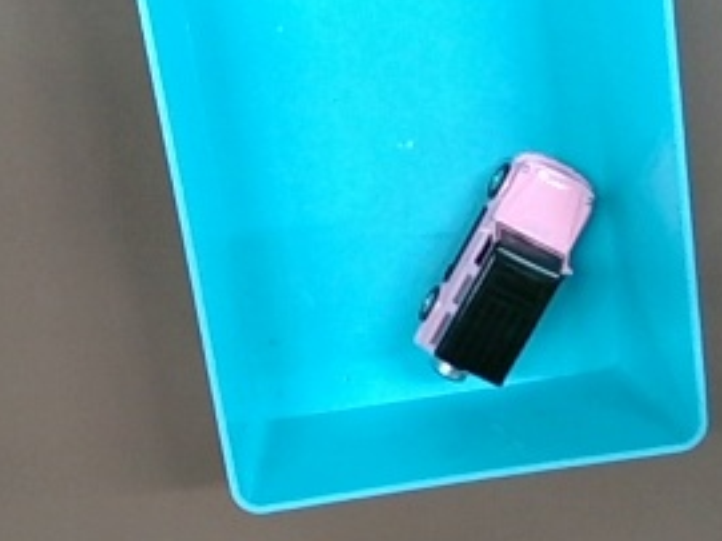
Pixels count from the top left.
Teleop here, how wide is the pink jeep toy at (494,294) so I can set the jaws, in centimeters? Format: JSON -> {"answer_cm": 5.3}
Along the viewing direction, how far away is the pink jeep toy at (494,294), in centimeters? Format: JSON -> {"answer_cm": 55.3}
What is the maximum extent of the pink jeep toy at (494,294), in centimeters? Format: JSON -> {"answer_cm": 13.2}
